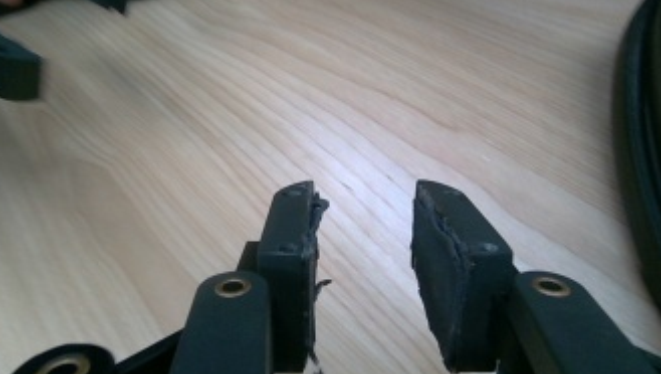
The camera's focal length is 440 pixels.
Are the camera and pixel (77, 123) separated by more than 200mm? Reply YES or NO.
YES
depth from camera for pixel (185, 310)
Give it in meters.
about 0.172m
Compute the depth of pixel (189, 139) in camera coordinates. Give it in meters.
about 0.217m
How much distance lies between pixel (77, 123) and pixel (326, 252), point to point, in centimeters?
about 17.3cm
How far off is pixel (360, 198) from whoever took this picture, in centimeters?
about 17.6cm
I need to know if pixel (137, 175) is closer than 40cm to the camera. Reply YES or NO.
YES
